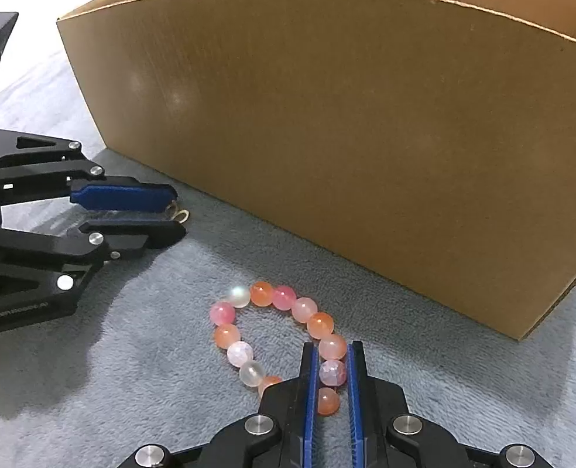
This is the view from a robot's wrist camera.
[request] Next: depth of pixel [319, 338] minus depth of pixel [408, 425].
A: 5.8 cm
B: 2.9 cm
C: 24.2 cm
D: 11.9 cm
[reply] A: 5.8 cm
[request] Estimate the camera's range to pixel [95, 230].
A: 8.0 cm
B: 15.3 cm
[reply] B: 15.3 cm
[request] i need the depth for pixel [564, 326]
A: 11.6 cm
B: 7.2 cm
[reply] A: 11.6 cm
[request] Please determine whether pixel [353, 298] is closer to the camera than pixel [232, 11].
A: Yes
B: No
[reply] B: No
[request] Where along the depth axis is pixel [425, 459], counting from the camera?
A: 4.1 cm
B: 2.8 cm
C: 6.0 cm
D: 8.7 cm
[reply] C: 6.0 cm
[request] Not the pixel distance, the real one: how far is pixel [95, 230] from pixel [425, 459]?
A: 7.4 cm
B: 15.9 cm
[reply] B: 15.9 cm
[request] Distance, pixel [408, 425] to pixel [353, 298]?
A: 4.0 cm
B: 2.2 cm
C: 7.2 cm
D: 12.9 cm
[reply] C: 7.2 cm
